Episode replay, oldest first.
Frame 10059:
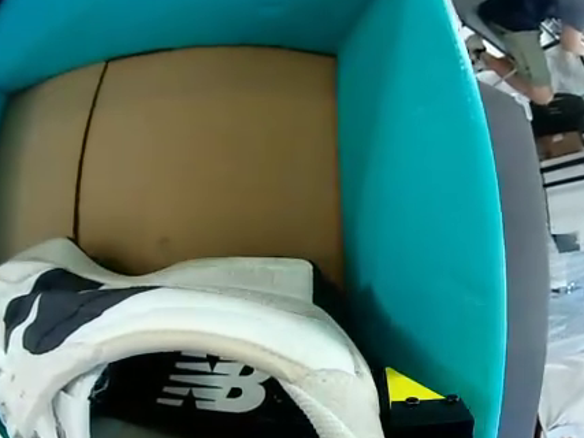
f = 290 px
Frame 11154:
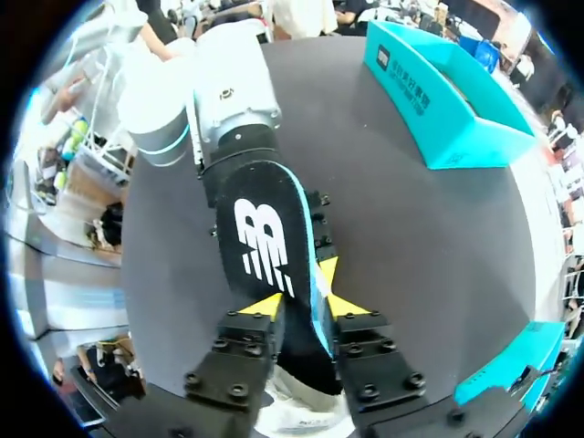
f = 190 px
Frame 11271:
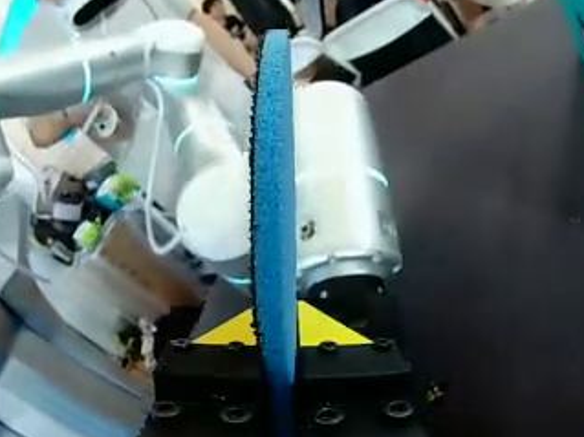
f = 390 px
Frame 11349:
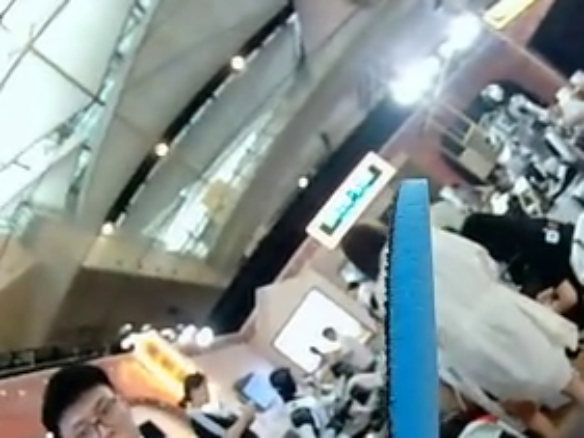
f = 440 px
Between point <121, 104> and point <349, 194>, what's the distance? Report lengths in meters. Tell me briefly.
distance from point <121, 104> to point <349, 194> is roughly 3.721m
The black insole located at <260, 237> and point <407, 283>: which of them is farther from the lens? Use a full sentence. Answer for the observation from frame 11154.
Looking at the black insole located at <260, 237> and point <407, 283>, the one further back is point <407, 283>.
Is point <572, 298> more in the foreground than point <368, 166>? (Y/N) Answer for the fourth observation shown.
Y.
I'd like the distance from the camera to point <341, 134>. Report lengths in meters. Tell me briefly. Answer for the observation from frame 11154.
The distance between the lens and point <341, 134> is 0.297m.
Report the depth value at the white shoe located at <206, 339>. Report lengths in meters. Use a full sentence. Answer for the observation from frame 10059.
The distance from the camera to the white shoe located at <206, 339> comes out to 0.066m.
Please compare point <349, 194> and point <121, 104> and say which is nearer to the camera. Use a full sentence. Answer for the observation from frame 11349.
Between point <349, 194> and point <121, 104>, the one more in the foreground is point <121, 104>.
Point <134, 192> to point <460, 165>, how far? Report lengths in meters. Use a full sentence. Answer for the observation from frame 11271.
The direct distance between point <134, 192> and point <460, 165> works out to 1.896m.
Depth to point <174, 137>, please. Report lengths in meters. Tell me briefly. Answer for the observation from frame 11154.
Point <174, 137> has a depth from the camera of 0.202m.
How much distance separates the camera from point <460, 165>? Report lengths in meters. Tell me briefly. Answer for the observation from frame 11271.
In camera coordinates, point <460, 165> has a depth of 0.442m.
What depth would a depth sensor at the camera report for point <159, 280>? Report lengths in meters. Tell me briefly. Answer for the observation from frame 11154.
The camera is separated from point <159, 280> by 0.259m.
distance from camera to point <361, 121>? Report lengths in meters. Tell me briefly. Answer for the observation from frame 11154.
Measured from the camera, point <361, 121> is 0.303m away.
